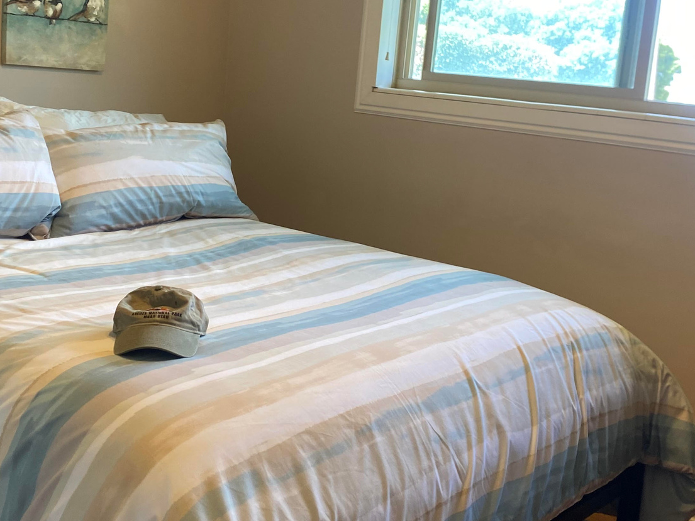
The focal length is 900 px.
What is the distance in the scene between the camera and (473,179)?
306cm

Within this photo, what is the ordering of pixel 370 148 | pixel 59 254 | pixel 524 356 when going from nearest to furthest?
pixel 524 356 < pixel 59 254 < pixel 370 148

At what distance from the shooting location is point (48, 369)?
145 cm

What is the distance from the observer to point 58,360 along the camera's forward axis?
148 centimetres

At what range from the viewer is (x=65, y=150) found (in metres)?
2.54

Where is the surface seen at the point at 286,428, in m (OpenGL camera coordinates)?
(-0.09, -0.26, -1.37)

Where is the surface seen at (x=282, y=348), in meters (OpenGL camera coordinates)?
(-0.12, -0.16, -1.64)

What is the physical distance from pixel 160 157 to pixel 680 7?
1.64m

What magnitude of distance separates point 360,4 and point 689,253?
1451 millimetres

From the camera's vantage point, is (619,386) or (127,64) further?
(127,64)

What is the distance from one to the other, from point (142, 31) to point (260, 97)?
21.3 inches

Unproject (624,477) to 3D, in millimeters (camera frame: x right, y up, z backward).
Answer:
(670, -525, -2220)

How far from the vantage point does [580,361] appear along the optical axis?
198cm

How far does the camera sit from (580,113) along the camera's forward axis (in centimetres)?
280

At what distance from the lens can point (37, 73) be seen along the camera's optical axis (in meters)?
3.06

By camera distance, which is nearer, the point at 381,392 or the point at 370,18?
the point at 381,392

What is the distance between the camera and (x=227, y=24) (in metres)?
3.68

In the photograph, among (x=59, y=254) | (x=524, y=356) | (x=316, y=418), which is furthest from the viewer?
(x=59, y=254)

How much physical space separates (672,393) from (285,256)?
1.02 m

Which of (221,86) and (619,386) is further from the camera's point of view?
(221,86)

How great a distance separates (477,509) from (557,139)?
5.06 feet

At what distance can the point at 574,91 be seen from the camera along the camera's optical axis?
2936 mm

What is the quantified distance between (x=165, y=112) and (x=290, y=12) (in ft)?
2.09
